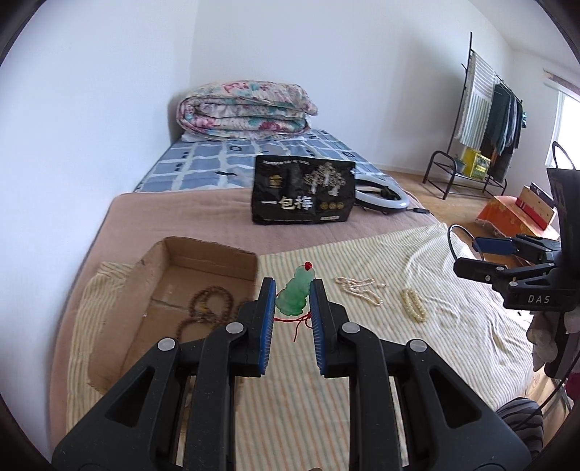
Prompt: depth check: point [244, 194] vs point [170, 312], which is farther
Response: Point [244, 194].

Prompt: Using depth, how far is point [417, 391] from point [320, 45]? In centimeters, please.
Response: Approximately 183.1 centimeters.

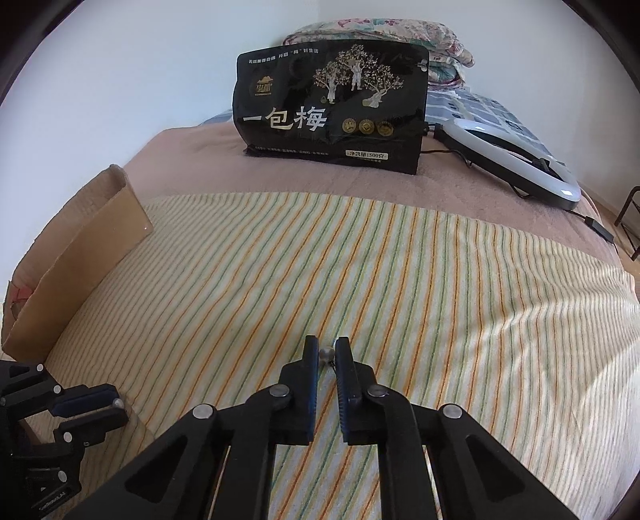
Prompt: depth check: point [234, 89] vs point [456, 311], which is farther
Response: Point [234, 89].

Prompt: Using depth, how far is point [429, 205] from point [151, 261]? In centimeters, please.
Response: Approximately 26.7 centimeters.

